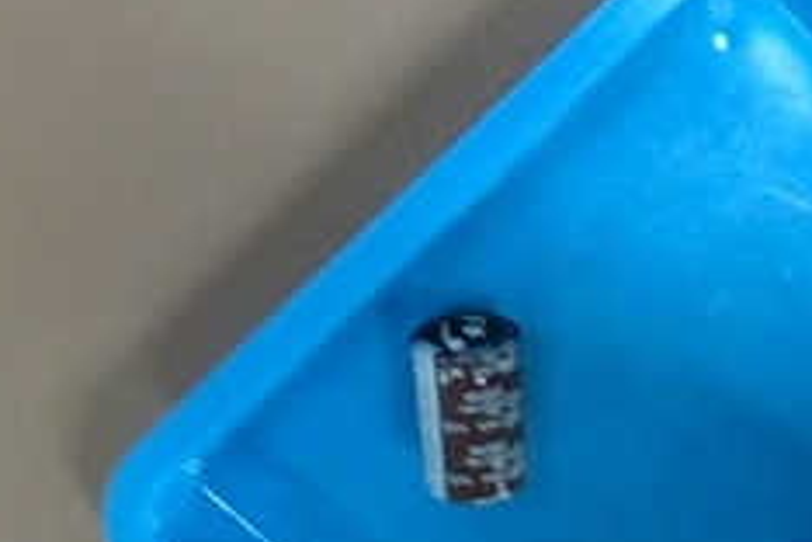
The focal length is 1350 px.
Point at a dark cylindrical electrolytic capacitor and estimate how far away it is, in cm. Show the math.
Location: (466, 359)
Endpoints: (464, 313), (477, 500)
Span in the image = sqrt((477 - 464)**2 + (500 - 313)**2) = 187 px
True span ~ 5.1 cm
Distance = focal length * true span / span in the image = 1350 * 5.1 / 187 = 36.8 cm
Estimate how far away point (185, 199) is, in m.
0.38
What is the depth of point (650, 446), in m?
0.39
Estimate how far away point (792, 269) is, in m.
0.37
